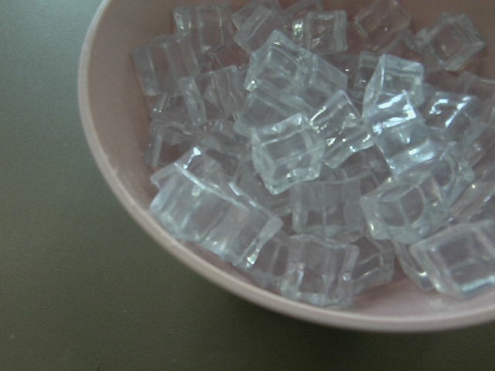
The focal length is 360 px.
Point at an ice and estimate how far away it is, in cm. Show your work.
Pixel: (456, 256)
Endpoints: (452, 226), (452, 295)
Apparent size = 295 - 226 = 69 px
Real size: about 2.7 cm
Distance = focal length * real size / apparent size = 360 * 2.7 / 69 = 14.1 cm
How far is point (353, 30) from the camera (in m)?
0.207
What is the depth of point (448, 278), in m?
0.134
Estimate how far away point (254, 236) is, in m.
0.142
